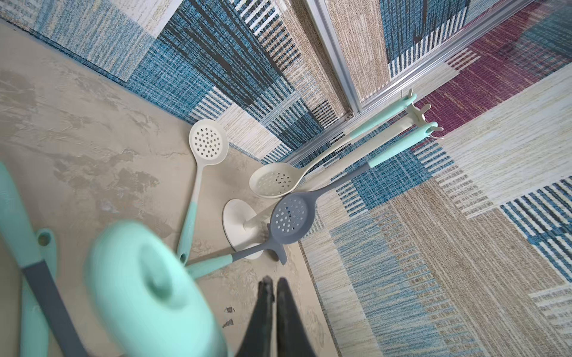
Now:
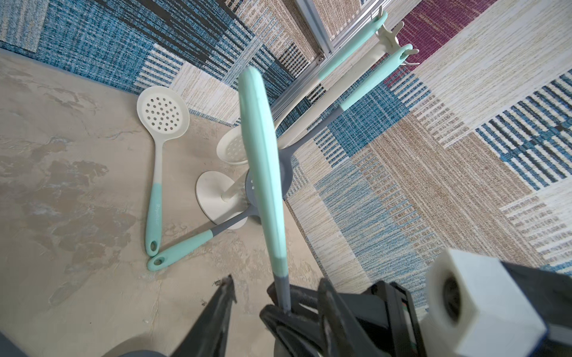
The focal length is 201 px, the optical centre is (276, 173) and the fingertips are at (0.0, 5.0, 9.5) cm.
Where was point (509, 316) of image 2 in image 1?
out of view
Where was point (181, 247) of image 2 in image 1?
[203, 265]
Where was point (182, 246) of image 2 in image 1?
[205, 264]
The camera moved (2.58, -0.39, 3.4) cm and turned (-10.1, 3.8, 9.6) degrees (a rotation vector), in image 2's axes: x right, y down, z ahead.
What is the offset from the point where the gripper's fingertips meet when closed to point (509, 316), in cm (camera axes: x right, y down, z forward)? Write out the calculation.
Same point in image 1: out of view, so can't triangulate
Estimated depth ≈ 8.1 cm
Right of the camera ≈ 9.4 cm
Down from the camera ≈ 5.4 cm
From the fingertips = (right, down, depth) - fingertips = (9.4, 5.4, 8.1) - (0.0, 5.0, 9.5) = (9.4, 0.4, -1.4) cm
If I closed now, would that point be between the fingertips? no
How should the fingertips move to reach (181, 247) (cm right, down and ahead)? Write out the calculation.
Same point in image 1: (203, 265)
Lens distortion: small
Corrected for the turn = (203, 265) rotated by (10.1, -3.8, -9.6) degrees = (206, 238)
Shift in x = 206 - 181 = 25 px
Pixels from centre = 206 - 276 = -70 px
Depth = (focal length * move right - pixels from centre * move ahead) / shift = (201 * 2.58 - (-70) * 3.4) / 25 = (518.58 - (-238)) / 25 = 756.58 / 25 = 30.3 cm
Right of the camera ≈ -14.4 cm
Down from the camera ≈ 10.5 cm
From the fingertips = (right, down, depth) - fingertips = (-14.4, 10.5, 30.3) - (0.0, 5.0, 9.5) = (-14.4, 5.5, 20.8) cm
If I closed now, would that point be between the fingertips? no
